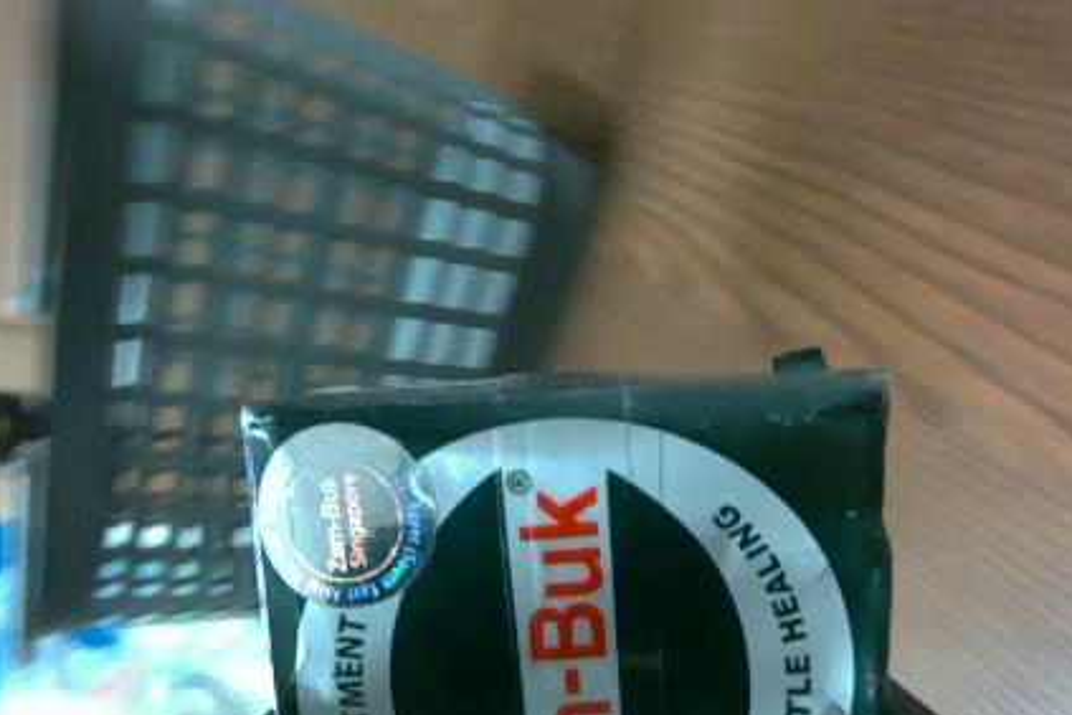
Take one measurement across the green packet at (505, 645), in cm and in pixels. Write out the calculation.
Real size ≈ 5.8 cm
Endpoints: (271, 650), (887, 639)
Apparent size = √((887 - 271)² + (650 - 639)²) = 616 px
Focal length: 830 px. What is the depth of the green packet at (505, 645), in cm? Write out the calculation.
Depth = focal length × real size / apparent size = 830 × 5.8 / 616 = 7.8 cm
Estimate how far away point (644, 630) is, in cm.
7.6
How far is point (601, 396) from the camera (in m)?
0.075
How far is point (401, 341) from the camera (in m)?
0.472
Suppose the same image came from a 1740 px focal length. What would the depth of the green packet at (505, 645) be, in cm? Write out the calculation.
Depth = focal length × real size / apparent size = 1740 × 5.8 / 616 = 16.4 cm
